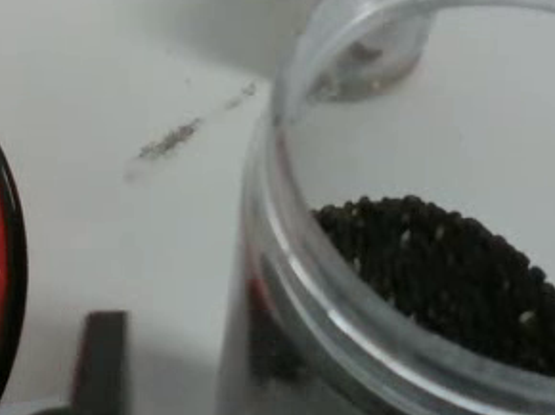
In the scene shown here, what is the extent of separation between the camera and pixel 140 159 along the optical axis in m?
0.324

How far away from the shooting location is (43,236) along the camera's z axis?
0.311m

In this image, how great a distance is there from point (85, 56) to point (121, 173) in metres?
0.041

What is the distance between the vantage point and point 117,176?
32.1 centimetres

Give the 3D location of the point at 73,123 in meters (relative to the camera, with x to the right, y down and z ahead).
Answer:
(-0.058, -0.024, 0.328)

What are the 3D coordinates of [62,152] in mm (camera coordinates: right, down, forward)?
(-61, -16, 324)

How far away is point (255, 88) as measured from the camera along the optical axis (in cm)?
33.8

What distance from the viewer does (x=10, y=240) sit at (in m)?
0.241

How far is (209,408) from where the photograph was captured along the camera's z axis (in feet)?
0.961

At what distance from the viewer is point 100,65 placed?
338mm

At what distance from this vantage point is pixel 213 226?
1.038ft

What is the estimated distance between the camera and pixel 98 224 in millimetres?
314

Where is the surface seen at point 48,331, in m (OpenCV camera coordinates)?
(-0.060, 0.033, 0.298)
